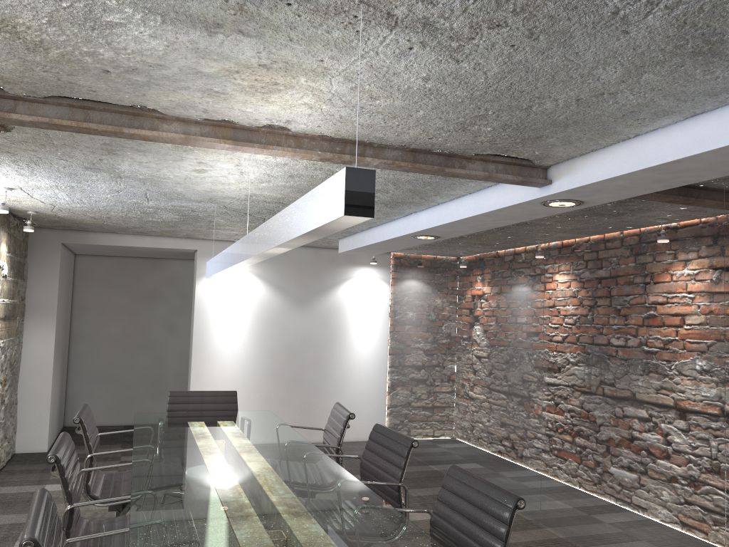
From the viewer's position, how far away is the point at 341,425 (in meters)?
3.74

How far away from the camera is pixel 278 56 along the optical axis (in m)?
1.84

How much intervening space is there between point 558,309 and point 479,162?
1802 mm

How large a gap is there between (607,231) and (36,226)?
5137mm

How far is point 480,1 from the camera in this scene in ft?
4.88

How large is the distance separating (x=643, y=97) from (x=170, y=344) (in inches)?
265

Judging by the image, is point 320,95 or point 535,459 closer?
point 320,95

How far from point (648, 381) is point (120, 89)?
10.0ft

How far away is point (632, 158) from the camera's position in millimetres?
2517

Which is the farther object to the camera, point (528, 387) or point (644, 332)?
point (528, 387)

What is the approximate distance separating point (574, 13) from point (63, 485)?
2.37m

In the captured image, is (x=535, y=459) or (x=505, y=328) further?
(x=505, y=328)

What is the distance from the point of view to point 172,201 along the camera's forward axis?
437 centimetres

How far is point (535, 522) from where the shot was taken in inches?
175

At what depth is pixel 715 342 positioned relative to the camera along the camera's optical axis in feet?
10.3

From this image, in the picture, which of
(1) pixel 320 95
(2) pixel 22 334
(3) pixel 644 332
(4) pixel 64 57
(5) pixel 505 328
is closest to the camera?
(4) pixel 64 57

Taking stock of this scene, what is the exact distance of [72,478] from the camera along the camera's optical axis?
257 centimetres

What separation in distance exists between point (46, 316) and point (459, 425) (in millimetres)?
4049

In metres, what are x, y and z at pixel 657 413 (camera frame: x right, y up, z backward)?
(1.61, -0.77, -3.48)

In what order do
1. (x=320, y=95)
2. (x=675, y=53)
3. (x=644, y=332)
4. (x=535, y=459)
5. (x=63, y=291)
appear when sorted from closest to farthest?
(x=675, y=53) → (x=320, y=95) → (x=644, y=332) → (x=535, y=459) → (x=63, y=291)

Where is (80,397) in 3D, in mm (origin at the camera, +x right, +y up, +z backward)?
(-3322, -1447, -7394)

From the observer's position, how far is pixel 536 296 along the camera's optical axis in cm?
460

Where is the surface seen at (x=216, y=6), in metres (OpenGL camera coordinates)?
(-0.36, 0.66, -1.56)
